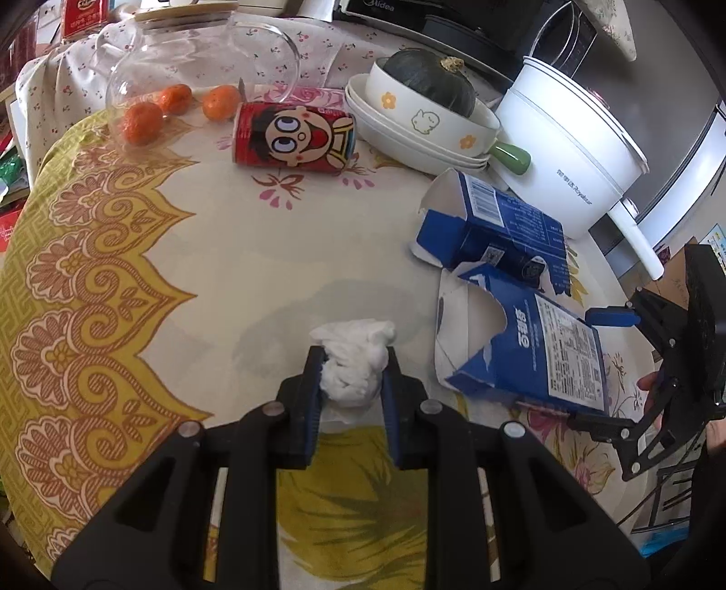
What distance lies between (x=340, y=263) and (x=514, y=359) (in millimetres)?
116

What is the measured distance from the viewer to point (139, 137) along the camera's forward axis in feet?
0.532

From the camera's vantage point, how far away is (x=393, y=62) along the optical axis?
0.192 metres

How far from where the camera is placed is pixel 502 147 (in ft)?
0.767

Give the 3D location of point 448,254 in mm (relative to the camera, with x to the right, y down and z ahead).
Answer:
(65, -21, 177)

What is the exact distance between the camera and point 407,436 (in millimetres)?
69

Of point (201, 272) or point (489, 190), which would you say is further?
point (489, 190)

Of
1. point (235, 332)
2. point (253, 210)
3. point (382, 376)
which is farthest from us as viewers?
point (253, 210)

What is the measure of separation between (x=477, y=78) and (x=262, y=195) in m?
0.438

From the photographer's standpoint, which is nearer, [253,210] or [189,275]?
[189,275]

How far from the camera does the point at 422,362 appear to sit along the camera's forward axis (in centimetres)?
14.6

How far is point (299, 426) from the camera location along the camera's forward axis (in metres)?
0.073

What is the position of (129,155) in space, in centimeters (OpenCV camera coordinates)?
(-18.7, -11.0, 16.0)

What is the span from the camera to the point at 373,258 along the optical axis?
0.576 feet

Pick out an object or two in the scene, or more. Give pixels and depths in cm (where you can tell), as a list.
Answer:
- dark green squash (431, 80): 18.5 cm
- crumpled white tissue (352, 359): 9.7 cm
- glass jar (204, 59)
- white electric pot (576, 150)
- red cartoon can (293, 139): 16.7 cm

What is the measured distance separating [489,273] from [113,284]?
228mm

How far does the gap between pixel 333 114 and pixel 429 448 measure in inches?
7.97

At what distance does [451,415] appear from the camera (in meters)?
0.073
